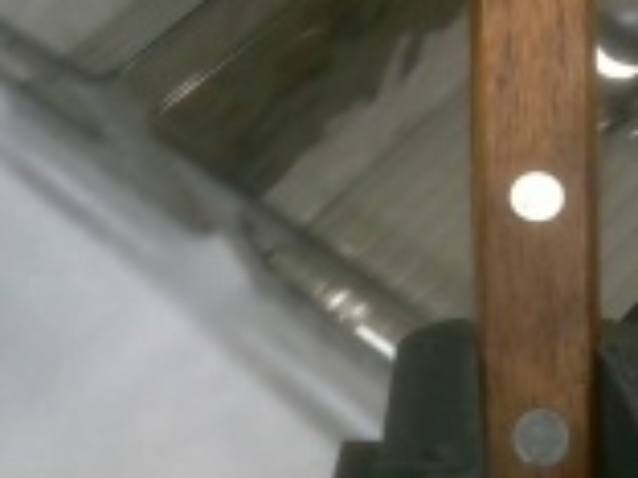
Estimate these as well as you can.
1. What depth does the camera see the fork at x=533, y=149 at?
Somewhere near 88mm.
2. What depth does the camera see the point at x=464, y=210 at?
Somewhere near 309mm.
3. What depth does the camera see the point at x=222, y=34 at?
Somewhere near 296mm.
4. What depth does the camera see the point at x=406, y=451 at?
Somewhere near 73mm.
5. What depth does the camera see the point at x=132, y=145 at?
Somewhere near 319mm.
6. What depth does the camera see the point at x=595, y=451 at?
Somewhere near 82mm.
